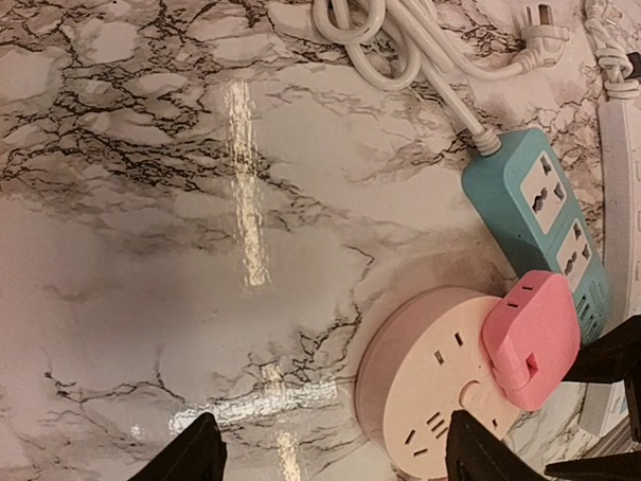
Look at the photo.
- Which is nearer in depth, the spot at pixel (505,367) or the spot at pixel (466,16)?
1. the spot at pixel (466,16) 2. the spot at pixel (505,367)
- 2
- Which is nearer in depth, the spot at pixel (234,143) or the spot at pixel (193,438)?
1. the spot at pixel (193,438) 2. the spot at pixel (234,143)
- 1
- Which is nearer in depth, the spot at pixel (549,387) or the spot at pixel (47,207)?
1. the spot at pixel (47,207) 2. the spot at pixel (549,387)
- 1
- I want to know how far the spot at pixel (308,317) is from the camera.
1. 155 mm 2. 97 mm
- 1
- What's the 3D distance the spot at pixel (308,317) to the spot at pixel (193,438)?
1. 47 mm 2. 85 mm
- 2
